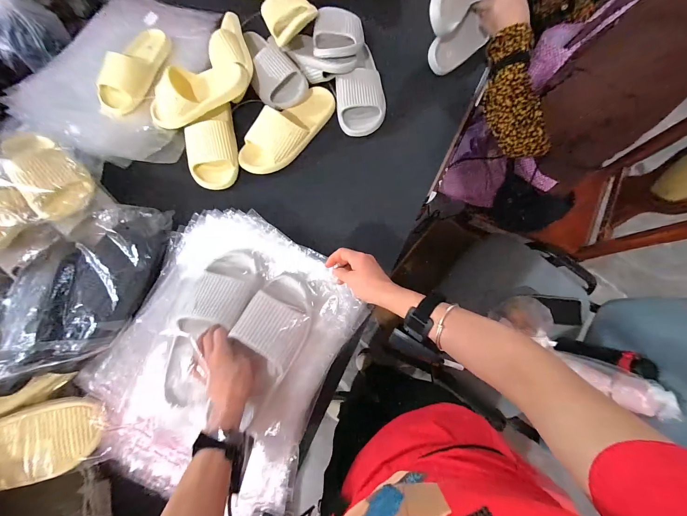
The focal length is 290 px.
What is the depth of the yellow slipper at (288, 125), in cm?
63.5
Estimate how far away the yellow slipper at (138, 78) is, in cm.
65.4
